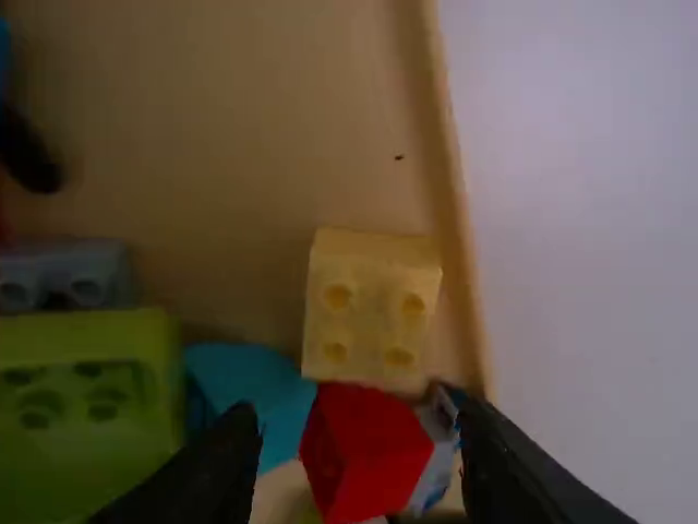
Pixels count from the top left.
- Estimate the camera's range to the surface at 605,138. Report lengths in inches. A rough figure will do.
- It's about 4 in away.
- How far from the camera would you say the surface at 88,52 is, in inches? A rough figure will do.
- Roughly 4 in from the viewpoint.
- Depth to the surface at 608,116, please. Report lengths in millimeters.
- It's 111 mm away.
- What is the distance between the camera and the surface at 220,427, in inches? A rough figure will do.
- Around 3 in.
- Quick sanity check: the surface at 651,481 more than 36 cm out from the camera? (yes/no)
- no
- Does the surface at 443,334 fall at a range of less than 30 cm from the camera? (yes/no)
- yes
